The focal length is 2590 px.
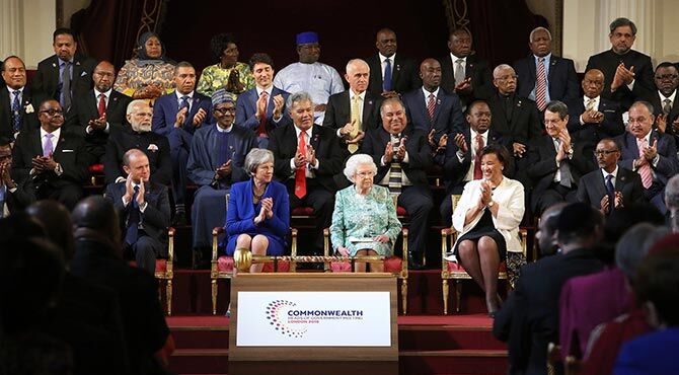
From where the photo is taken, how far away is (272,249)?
1731 cm

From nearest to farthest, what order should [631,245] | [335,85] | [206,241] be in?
[631,245], [206,241], [335,85]

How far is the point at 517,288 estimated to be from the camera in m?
10.4

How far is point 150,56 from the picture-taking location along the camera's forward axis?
22.2 metres

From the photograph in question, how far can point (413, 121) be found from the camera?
2060cm

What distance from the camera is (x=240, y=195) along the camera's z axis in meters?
17.6

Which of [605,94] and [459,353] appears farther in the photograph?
[605,94]

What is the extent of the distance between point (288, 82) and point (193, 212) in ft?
11.1

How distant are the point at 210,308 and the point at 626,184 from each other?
3.08 meters

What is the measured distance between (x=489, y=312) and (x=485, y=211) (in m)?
0.77

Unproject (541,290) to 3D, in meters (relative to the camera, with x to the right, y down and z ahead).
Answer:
(0.79, 0.40, 10.17)

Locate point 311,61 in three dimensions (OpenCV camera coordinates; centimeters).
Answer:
(-24, -108, 2207)

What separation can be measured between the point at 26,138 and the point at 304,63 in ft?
10.1

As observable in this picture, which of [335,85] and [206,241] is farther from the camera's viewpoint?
[335,85]

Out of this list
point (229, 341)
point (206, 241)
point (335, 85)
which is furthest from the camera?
point (335, 85)

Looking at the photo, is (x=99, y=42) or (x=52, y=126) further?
(x=99, y=42)

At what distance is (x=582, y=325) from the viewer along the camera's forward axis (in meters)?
8.98

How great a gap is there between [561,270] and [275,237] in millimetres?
7589

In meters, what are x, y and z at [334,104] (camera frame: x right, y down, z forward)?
(-0.04, -0.66, 20.57)

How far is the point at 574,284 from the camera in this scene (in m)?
9.08

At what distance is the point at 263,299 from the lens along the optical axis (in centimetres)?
1533

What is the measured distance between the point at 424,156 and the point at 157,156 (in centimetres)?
201

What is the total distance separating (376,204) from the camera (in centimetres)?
1786
